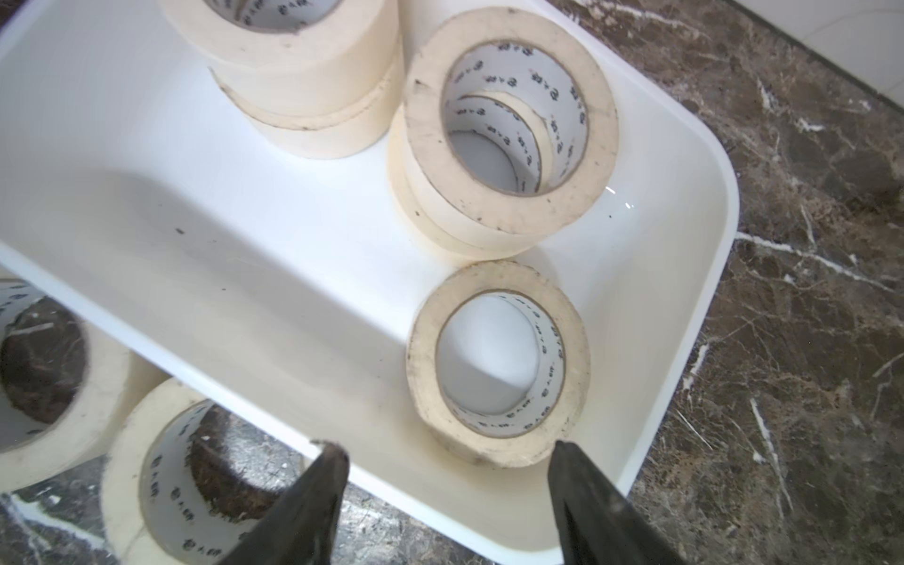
In the real world, how wide is the roll at (513, 438)?
Answer:
Approx. 11.4 centimetres
